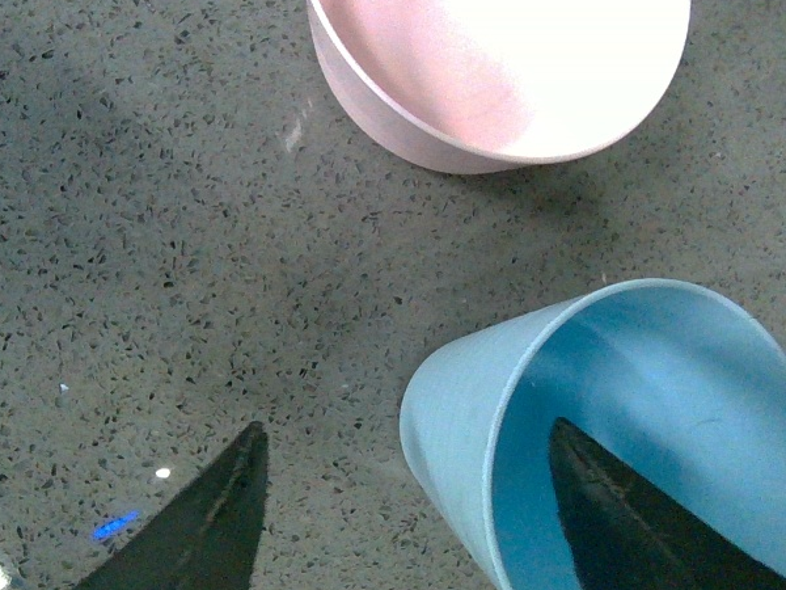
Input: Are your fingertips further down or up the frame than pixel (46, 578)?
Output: In the frame, the fingertips appear further up.
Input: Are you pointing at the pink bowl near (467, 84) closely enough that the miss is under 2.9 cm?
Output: no
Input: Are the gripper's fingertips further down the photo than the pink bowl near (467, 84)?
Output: Yes.
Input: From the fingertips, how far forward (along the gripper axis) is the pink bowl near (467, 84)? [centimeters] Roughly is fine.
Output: The pink bowl near (467, 84) is 13 cm ahead.
